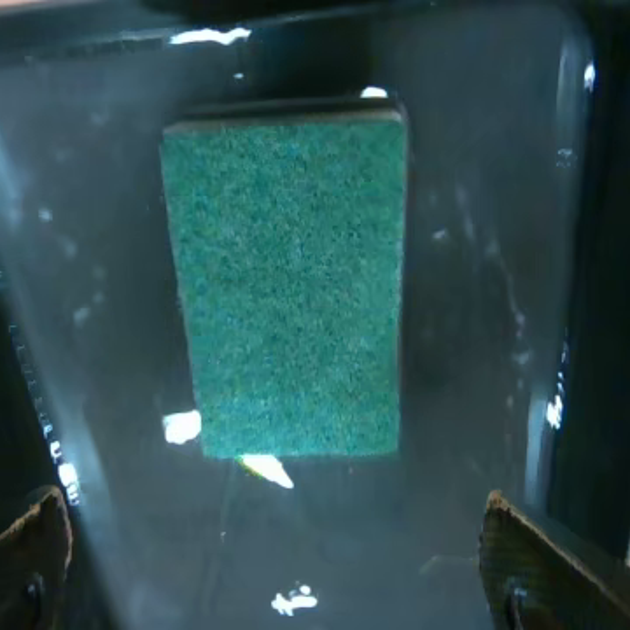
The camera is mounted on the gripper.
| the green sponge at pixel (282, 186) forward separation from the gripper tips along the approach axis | 5.6 cm |
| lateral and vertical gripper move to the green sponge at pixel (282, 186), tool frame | right 0.2 cm, then up 4.4 cm |
